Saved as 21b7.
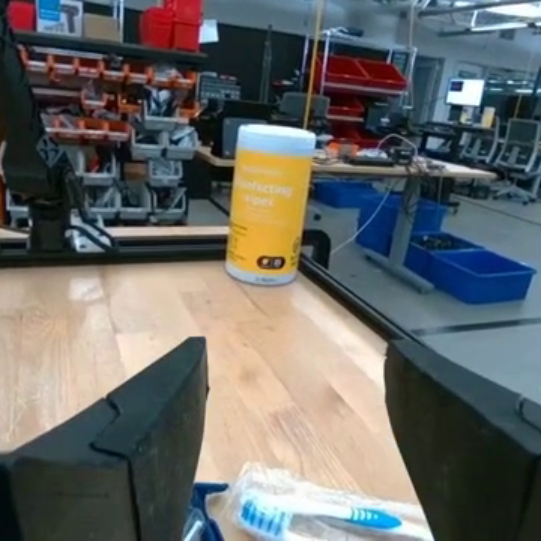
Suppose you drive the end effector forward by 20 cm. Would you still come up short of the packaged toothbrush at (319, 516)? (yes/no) No
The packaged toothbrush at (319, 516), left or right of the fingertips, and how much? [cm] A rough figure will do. My estimate is 4 cm to the right.
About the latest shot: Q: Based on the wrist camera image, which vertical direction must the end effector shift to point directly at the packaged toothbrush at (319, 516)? The gripper should go down.
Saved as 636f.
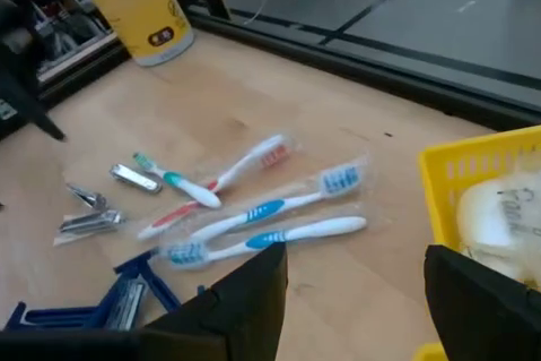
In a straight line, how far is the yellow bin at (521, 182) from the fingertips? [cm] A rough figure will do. My estimate: 15 cm.
